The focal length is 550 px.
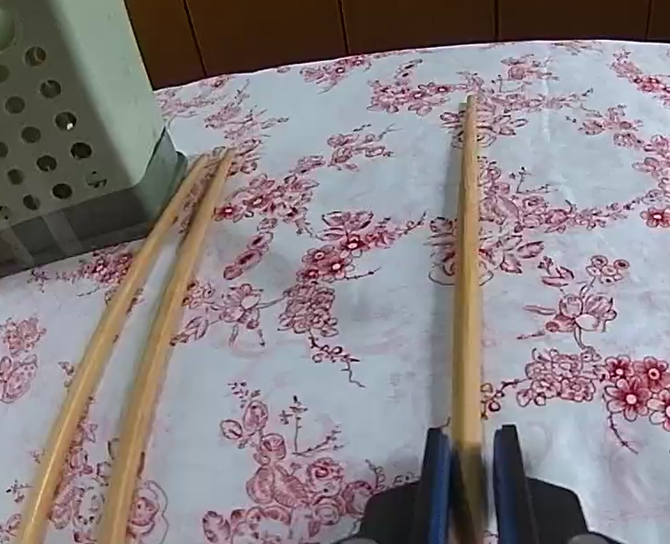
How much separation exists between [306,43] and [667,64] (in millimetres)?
1152

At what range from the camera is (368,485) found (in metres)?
0.123

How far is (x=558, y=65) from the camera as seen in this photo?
25.8 cm

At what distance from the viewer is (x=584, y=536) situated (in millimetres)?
71

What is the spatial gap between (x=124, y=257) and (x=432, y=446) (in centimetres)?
15.6

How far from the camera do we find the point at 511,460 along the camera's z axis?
9.8cm

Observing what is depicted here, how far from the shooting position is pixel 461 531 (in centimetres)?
10.8

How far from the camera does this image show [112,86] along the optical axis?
185 mm

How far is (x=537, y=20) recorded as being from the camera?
1.192 meters

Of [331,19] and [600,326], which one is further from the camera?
[331,19]

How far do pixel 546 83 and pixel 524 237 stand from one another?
11.8 centimetres

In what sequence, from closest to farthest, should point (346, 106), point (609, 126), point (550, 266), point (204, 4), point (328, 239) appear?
1. point (550, 266)
2. point (328, 239)
3. point (609, 126)
4. point (346, 106)
5. point (204, 4)

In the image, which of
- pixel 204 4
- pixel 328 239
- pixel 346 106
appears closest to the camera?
pixel 328 239

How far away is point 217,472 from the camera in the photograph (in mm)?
135

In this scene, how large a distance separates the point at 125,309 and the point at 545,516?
0.508 ft

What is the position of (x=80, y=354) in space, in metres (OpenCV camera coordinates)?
(-0.093, 0.027, 0.179)

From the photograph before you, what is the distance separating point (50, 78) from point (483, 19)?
1256mm

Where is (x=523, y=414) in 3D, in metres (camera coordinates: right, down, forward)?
(0.046, 0.036, 0.127)

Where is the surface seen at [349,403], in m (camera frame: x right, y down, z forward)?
(0.003, 0.034, 0.141)

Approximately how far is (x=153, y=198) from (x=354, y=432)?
0.439 ft

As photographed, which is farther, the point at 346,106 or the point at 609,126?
the point at 346,106

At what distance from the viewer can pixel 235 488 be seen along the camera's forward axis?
0.429 feet

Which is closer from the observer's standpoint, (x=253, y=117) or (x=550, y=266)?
(x=550, y=266)
